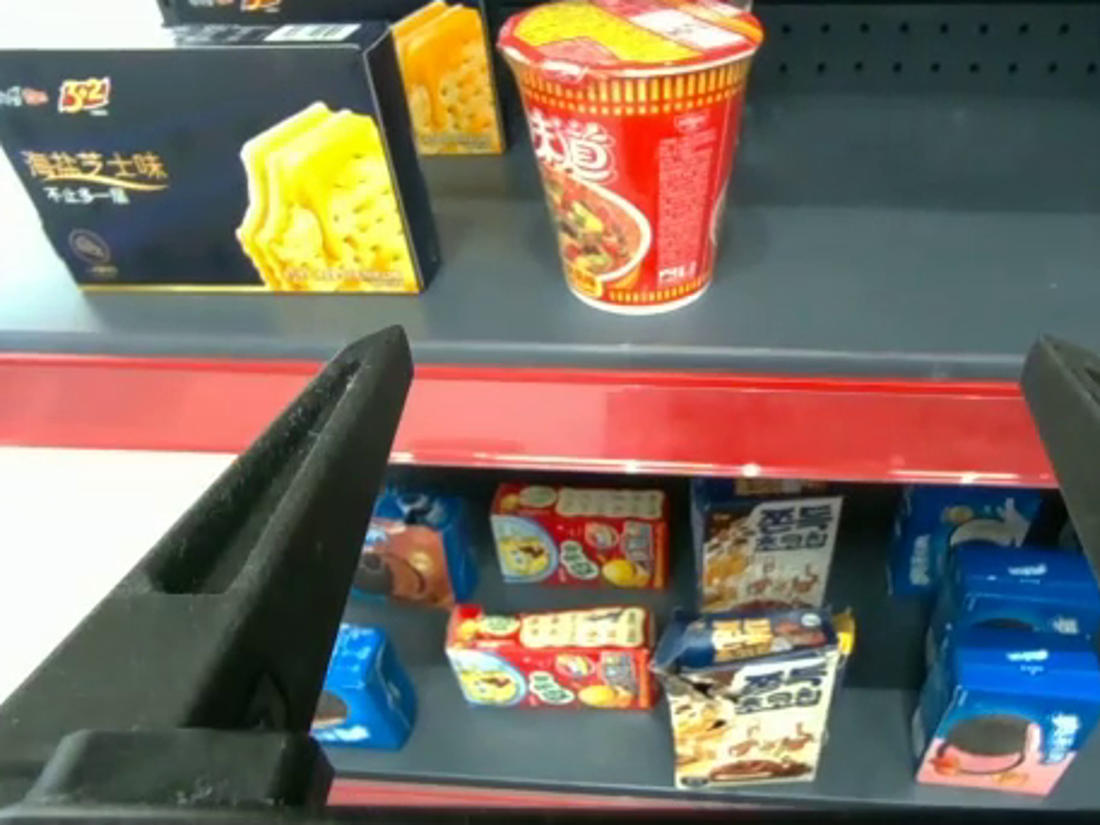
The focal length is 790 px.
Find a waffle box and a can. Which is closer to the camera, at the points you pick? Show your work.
Waffle box: pixel (208, 143), depth: about 29.7 cm
Can: pixel (631, 63), depth: about 25.3 cm
Comparison: 25.3 < 29.7
Answer: can
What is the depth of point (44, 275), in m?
0.352
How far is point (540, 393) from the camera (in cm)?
30.4
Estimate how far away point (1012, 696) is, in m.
0.487
